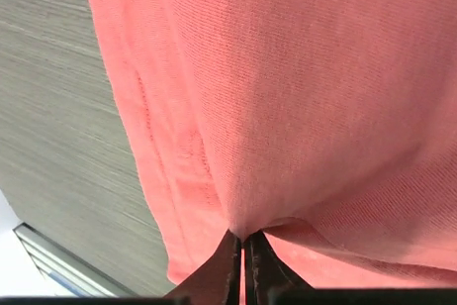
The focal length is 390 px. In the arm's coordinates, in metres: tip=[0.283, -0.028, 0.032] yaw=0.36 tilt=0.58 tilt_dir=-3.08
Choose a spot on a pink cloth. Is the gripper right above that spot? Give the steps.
Pink cloth: at (352, 96)
Going straight down, the gripper lands at: (273, 202)
Offset right in the image ~ 0.026 m
Offset up in the image ~ 0.060 m
Image right, in the arm's axes = (cos(yaw), sin(yaw)) = (cos(0.36), sin(0.36)) = (0.936, 0.352)
Image up, in the arm's axes = (-sin(yaw), cos(yaw)) = (-0.352, 0.936)
Move = offset right * image right + offset up * image up = 0.026 * (0.936, 0.352) + 0.060 * (-0.352, 0.936) = (0.003, 0.065) m
Target = tip + move = (0.283, -0.028) + (0.003, 0.065) = (0.286, 0.037) m
Distance to move = sqrt(0.003**2 + 0.065**2) = 0.065 m
Lined up (within 0.02 m)? 0.065 >= 0.02, so no
